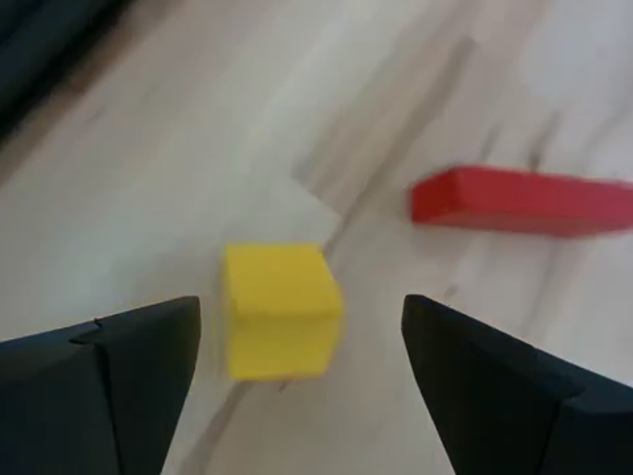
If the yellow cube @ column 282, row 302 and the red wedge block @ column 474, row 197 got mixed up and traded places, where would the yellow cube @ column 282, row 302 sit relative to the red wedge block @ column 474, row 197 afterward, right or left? right
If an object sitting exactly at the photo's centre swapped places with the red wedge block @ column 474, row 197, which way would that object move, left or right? right
